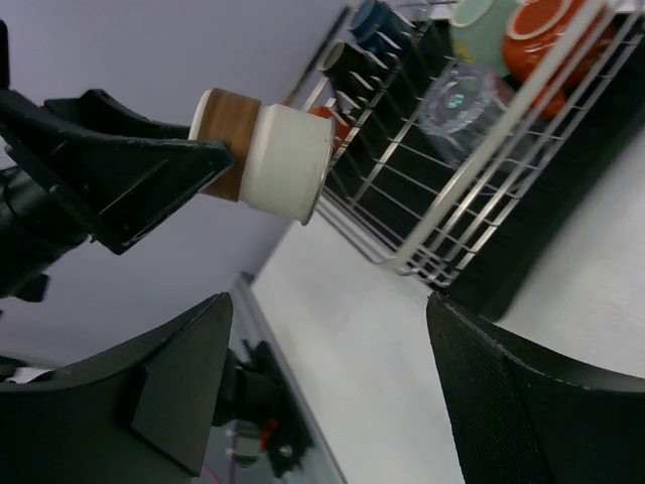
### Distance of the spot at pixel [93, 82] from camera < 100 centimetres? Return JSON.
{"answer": true}

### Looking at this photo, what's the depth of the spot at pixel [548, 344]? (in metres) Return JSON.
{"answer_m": 0.327}

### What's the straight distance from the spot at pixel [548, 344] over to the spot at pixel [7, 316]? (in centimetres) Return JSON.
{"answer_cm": 77.9}

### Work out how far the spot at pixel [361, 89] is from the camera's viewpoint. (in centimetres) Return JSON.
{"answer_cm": 54.3}

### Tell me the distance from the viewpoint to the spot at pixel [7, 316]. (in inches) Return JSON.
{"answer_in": 25.3}

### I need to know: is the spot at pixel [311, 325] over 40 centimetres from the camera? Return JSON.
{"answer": true}

